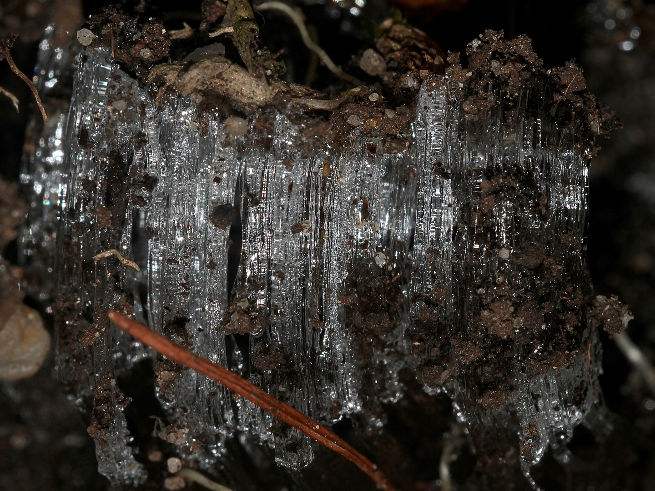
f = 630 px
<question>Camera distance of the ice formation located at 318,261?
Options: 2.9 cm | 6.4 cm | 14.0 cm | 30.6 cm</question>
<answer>6.4 cm</answer>
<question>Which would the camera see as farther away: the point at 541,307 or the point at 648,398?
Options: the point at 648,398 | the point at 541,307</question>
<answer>the point at 648,398</answer>
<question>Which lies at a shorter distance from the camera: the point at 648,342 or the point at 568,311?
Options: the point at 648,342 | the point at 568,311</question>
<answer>the point at 568,311</answer>
